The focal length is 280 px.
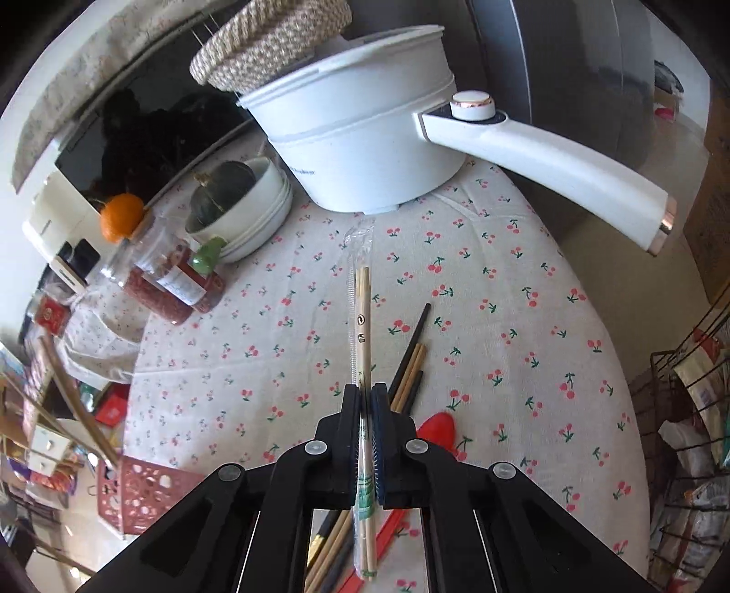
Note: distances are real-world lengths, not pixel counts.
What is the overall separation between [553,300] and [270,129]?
11.86 inches

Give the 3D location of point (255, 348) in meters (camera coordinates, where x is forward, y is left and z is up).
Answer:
(0.268, 0.113, -0.028)

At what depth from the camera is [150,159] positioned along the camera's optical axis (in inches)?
12.58

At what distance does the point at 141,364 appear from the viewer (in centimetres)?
34.0

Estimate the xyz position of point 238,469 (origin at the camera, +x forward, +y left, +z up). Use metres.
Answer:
(0.067, 0.037, -0.043)

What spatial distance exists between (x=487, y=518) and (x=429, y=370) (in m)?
0.141

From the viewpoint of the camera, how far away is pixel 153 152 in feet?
1.033

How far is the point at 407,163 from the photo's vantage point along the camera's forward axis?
237 mm

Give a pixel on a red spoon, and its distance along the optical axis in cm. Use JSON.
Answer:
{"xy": [438, 427], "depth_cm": 17.2}

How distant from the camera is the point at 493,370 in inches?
7.14

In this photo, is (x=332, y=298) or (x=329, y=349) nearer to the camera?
(x=329, y=349)

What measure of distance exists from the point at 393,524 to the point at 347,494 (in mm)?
121

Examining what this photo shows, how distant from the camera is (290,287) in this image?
291 mm

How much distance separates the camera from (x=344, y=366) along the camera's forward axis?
22.5 centimetres

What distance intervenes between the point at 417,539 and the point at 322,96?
0.329 m

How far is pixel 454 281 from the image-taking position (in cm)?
22.6

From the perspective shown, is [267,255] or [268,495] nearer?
[268,495]

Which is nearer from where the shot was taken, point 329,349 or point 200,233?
point 329,349
